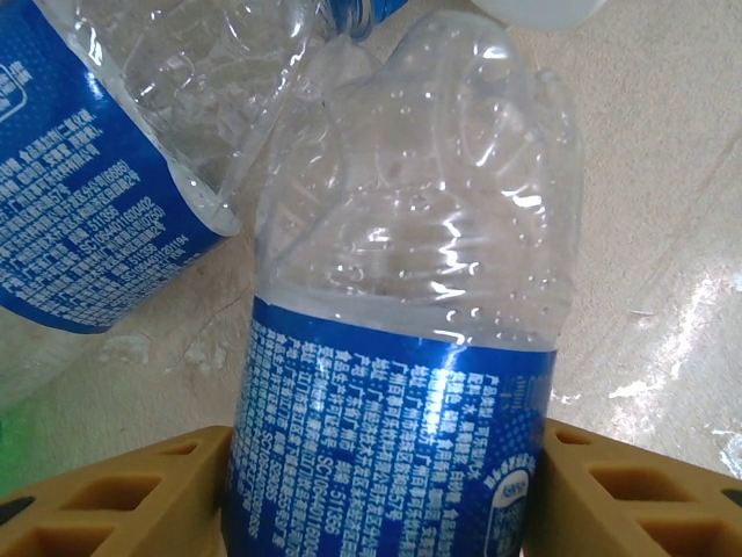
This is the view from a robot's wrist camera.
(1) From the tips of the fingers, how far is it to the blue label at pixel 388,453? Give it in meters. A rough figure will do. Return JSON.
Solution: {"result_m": 0.04}
